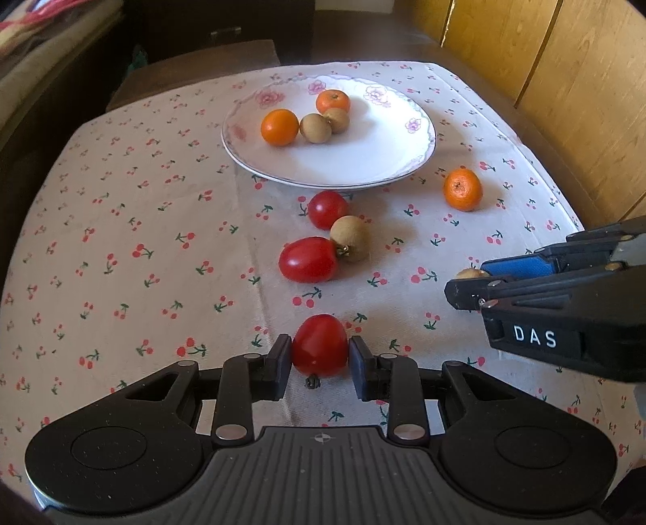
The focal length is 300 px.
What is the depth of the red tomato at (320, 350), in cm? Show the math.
True size ≈ 3.2 cm
Opposite edges: (320, 314), (320, 377)
Size in pixels = 377 − 314 = 63 px
Distance from the camera = focal length × true size / size in pixels = 300 × 3.2 / 63 = 15.2 cm
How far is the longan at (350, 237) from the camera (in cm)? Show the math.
True size ≈ 3.1 cm
Opposite edges: (340, 217), (362, 259)
Size in pixels = √((362 − 340)² + (259 − 217)²) = 47 px
Distance from the camera = focal length × true size / size in pixels = 300 × 3.1 / 47 = 19.8 cm
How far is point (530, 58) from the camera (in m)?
0.490
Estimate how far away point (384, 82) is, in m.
0.343
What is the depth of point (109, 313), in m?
0.177
